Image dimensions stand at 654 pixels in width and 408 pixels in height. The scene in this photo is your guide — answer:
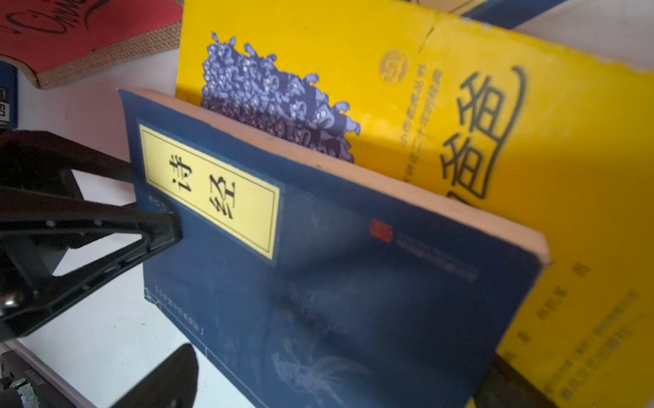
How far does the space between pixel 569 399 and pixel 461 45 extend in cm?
10.7

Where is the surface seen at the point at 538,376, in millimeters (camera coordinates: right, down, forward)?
(69, 52, 88)

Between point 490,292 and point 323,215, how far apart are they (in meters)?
0.054

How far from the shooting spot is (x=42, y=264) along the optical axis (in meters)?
0.141

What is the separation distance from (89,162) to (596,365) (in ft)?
0.809

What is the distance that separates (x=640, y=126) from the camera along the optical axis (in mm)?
64

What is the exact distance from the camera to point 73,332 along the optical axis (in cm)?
29.0

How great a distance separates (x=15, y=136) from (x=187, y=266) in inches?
4.62

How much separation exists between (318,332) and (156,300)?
0.448ft

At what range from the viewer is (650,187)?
0.066 meters

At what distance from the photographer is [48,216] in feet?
0.416

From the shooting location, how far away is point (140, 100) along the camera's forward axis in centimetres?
14.3

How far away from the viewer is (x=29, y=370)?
1.126 ft

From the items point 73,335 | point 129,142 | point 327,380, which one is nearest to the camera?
point 327,380

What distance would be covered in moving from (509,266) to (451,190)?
0.028m

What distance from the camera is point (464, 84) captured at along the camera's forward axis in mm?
81

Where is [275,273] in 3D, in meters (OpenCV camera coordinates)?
(-0.021, 0.027, 0.116)

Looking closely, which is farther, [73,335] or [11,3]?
[73,335]

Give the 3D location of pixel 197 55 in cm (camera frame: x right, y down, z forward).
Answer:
(-6.3, -6.8, 13.6)

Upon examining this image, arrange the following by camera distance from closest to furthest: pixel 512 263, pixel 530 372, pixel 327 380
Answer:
pixel 512 263 → pixel 530 372 → pixel 327 380

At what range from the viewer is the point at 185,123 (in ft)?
0.421

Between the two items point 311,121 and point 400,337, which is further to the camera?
point 311,121
